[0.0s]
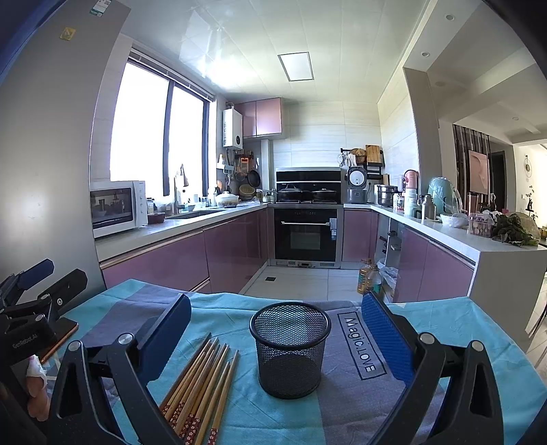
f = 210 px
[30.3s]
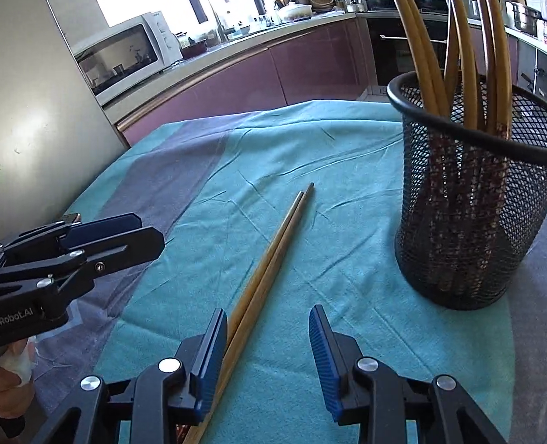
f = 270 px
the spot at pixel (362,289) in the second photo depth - 0.13 metres.
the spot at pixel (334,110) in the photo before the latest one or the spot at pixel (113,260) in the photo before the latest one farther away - The spot at pixel (334,110) in the photo before the latest one.
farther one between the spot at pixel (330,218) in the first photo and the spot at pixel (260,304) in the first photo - The spot at pixel (330,218) in the first photo.
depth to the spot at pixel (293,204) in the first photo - 2.40 metres.
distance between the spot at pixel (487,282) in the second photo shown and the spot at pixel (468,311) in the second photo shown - 0.02 metres.
